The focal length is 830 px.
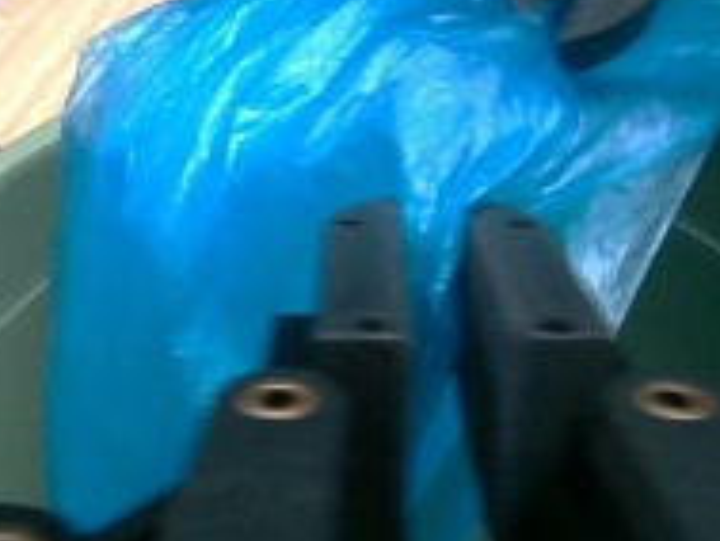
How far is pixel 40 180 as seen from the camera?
17.7 centimetres

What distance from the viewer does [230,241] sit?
117 millimetres

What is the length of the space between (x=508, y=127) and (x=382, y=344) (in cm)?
5.1

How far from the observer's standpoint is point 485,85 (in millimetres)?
119

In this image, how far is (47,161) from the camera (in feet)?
0.58

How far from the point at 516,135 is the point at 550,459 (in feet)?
0.18

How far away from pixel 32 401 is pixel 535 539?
0.15 m

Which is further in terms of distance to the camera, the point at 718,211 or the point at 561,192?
the point at 718,211

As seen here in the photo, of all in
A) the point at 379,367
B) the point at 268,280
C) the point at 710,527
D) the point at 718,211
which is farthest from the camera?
the point at 718,211

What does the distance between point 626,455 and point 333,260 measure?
3.9 centimetres

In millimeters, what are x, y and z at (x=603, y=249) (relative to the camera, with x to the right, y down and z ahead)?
(35, -3, 120)

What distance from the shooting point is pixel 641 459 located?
64mm

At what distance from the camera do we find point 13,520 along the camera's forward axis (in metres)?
0.06

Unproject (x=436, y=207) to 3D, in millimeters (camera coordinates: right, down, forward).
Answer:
(10, -8, 111)

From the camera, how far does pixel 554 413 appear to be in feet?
0.25

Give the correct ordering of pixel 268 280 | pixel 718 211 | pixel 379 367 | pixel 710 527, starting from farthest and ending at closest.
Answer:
pixel 718 211 → pixel 268 280 → pixel 379 367 → pixel 710 527

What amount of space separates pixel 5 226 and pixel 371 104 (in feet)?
0.32

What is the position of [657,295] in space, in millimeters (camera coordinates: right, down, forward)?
(64, 5, 180)

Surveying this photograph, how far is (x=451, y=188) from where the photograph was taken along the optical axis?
0.11m

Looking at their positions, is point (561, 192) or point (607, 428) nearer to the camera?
point (607, 428)

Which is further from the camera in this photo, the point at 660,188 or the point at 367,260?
the point at 660,188

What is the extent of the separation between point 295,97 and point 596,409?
70 millimetres

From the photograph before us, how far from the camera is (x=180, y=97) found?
0.423 ft
